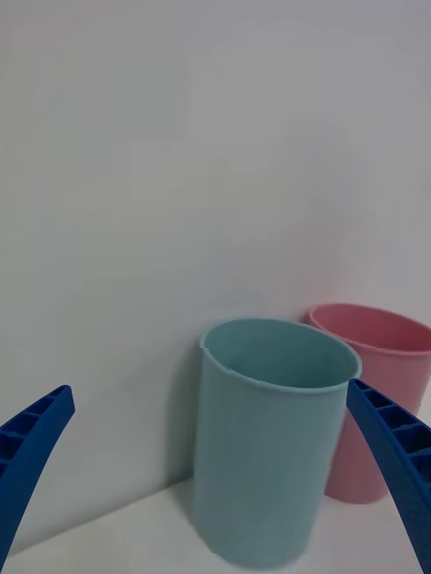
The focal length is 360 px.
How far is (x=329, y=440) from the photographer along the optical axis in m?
0.35

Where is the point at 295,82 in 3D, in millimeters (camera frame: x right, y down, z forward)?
(91, -232, 410)

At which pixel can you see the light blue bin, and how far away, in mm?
(265, 444), 326 mm

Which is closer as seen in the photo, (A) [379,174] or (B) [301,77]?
(B) [301,77]

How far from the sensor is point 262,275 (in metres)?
0.46

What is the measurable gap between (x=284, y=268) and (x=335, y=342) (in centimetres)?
11.8

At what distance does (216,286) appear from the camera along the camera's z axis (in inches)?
16.62

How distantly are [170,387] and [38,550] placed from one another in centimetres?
21.1

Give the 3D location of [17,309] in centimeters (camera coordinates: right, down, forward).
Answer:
(-17.3, 2.0, 31.2)

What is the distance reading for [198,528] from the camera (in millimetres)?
403

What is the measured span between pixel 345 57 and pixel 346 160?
12.0cm

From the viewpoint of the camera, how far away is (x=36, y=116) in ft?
0.93

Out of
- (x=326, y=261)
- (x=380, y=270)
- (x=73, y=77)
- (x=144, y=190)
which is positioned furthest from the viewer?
(x=380, y=270)

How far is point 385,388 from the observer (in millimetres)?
411

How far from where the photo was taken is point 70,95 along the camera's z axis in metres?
0.29

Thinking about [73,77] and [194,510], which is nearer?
[73,77]

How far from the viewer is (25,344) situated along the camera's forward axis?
324mm

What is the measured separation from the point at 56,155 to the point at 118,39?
111 mm

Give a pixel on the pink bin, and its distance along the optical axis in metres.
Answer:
[400, 364], 0.401 metres
